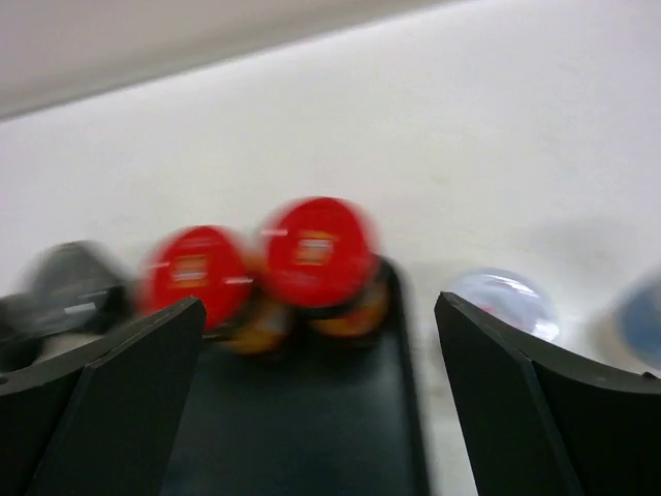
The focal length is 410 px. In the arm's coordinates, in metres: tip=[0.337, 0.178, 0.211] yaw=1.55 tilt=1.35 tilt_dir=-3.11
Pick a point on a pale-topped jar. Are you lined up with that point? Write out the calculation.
Pale-topped jar: pixel (503, 300)
Going straight down, the gripper lands at: (385, 385)
Error right in the picture: about 0.080 m
Error up in the picture: about 0.029 m
Picture right, in the arm's axes = (cos(yaw), sin(yaw)) = (cos(1.55), sin(1.55)) = (0.021, 1.000)
Picture up, in the arm's axes = (-sin(yaw), cos(yaw)) = (-1.000, 0.021)
Move = error right * picture right + error up * picture up = 0.080 * (0.021, 1.000) + 0.029 * (-1.000, 0.021) = (-0.027, 0.081) m
Target = tip + move = (0.337, 0.178) + (-0.027, 0.081) = (0.310, 0.259) m
Distance to move = sqrt((-0.027)^2 + 0.081^2) = 0.085 m
Lined up (within 0.02 m)? 0.085 >= 0.02, so no
